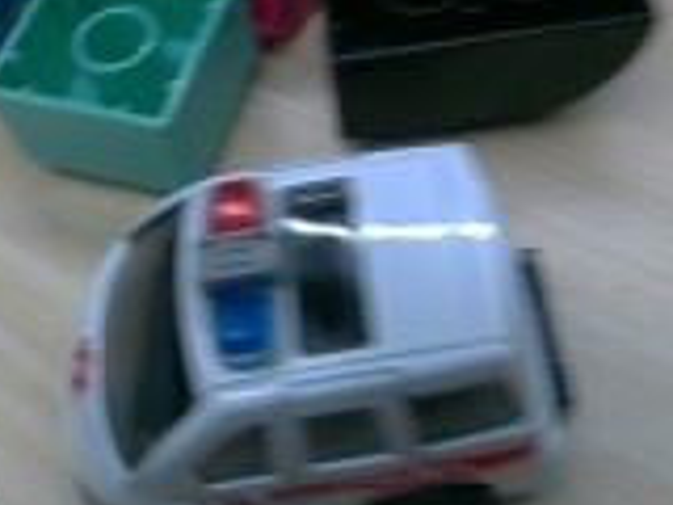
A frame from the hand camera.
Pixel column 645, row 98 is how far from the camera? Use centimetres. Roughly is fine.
15 cm
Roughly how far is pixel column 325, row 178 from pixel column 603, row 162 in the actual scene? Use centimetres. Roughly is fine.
7 cm
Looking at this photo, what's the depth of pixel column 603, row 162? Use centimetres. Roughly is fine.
15 cm
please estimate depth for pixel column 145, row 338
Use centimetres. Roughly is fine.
10 cm
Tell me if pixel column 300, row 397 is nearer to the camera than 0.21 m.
Yes
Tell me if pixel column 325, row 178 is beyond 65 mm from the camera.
Yes
